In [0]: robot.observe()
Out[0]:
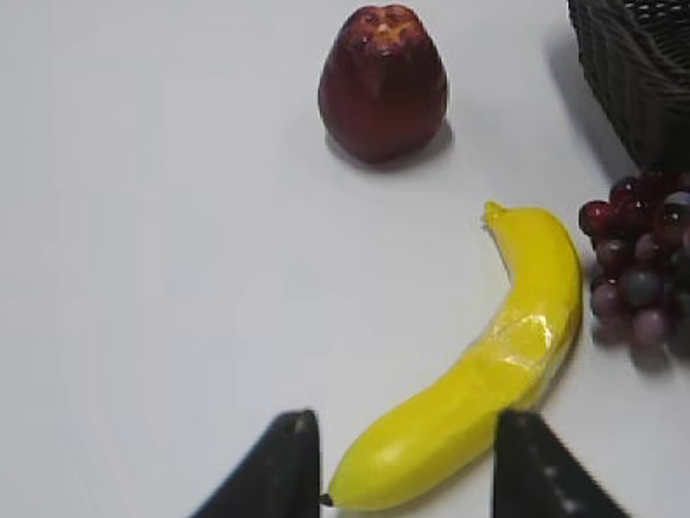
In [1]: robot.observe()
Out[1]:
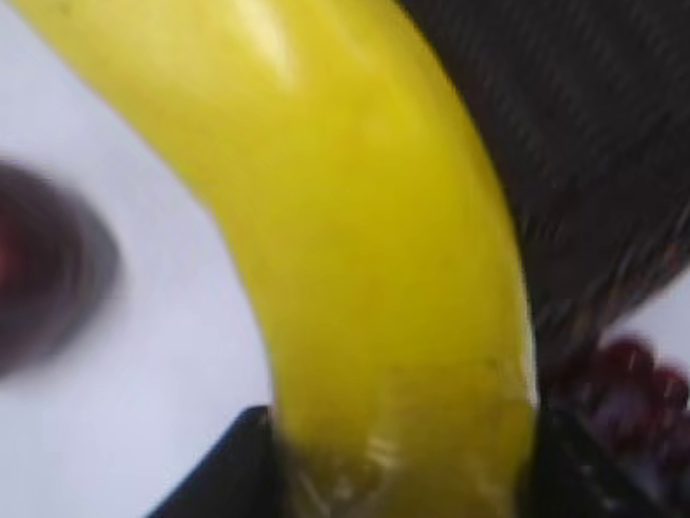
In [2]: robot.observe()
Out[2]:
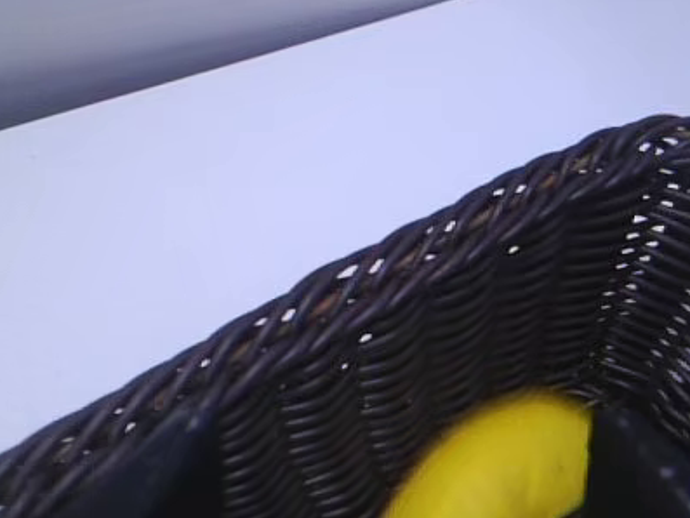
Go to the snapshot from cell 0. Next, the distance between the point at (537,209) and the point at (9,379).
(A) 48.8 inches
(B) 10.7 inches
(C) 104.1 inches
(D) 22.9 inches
(B)
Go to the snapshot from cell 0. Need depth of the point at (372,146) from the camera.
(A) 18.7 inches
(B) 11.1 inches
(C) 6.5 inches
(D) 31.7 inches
(A)
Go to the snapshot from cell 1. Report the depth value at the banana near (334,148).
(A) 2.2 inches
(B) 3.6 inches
(B)
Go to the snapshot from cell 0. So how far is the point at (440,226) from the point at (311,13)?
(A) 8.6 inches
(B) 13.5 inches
(A)
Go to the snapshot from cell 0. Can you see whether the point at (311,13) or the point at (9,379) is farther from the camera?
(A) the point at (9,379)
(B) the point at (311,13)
(B)
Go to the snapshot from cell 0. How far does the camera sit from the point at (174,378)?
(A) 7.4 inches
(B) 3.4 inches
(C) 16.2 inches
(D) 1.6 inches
(C)
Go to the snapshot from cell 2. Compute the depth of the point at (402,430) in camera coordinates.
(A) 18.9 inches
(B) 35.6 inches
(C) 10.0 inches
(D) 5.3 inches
(C)
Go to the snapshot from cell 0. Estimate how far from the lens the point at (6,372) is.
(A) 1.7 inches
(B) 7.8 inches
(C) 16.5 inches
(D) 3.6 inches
(C)
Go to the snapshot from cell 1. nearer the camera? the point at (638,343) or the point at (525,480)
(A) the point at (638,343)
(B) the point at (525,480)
(B)
